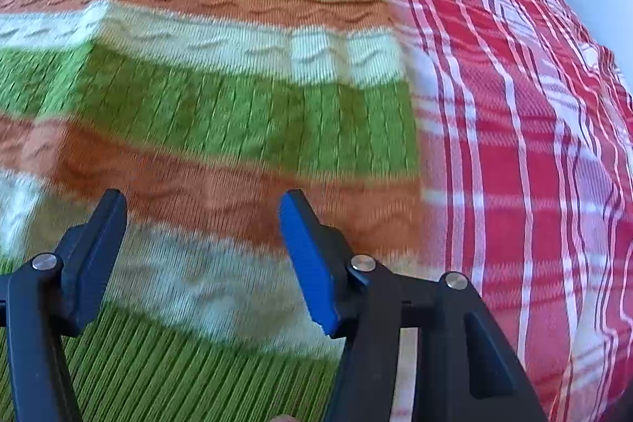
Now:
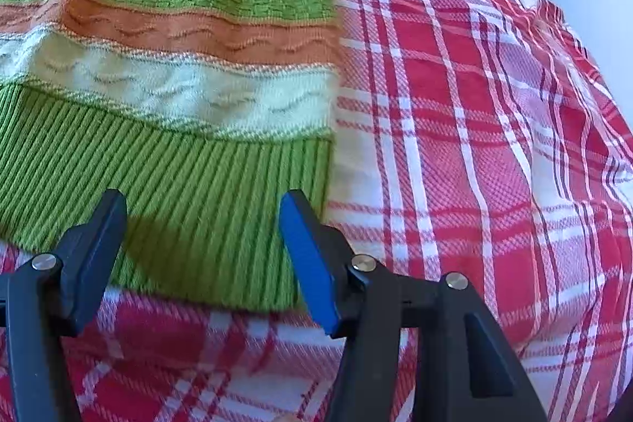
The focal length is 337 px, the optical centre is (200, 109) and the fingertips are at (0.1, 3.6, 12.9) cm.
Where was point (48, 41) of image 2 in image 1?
[44, 210]
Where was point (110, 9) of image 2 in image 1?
[122, 152]
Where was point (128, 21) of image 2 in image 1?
[147, 175]
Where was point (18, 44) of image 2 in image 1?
[9, 188]
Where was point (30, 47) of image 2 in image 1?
[22, 214]
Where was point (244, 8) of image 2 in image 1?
[306, 155]
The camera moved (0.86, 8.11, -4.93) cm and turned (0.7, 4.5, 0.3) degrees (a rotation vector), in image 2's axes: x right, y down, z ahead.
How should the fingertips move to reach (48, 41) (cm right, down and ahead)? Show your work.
Match in image 1: (44, 210)
Lens distortion: too large to triangulate
Depth ≈ 16.9 cm
Right of the camera ≈ -8.4 cm
Down from the camera ≈ -3.8 cm
From the fingertips = (right, down, depth) - fingertips = (-8.4, -3.8, 16.9) - (0.1, 3.6, 12.9) = (-8.5, -7.4, 4.0) cm
Would the fingertips close on that exact spot? no
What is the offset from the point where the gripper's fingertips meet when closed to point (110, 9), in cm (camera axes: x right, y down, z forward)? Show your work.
Match in image 1: (122, 152)
Lens distortion: small
With the camera's turn undone = (122, 152) rotated by (-0.7, -4.5, -0.3) degrees = (94, 158)
Disparity in y = 158 - 9 = 149 px
Pixels from centre = 158 - 109 = 49 px
Depth = (focal length × move down - pixels from centre × move ahead) / disparity = (337 × 8.11 - 49 × (-4.93)) / 149 = (2733.07 - (-241.57)) / 149 = 2974.64 / 149 = 20.0 cm
Right of the camera ≈ -5.6 cm
Down from the camera ≈ -6.3 cm
From the fingertips = (right, down, depth) - fingertips = (-5.6, -6.3, 20.0) - (0.1, 3.6, 12.9) = (-5.7, -9.9, 7.1) cm
Would the fingertips close on that exact spot? no
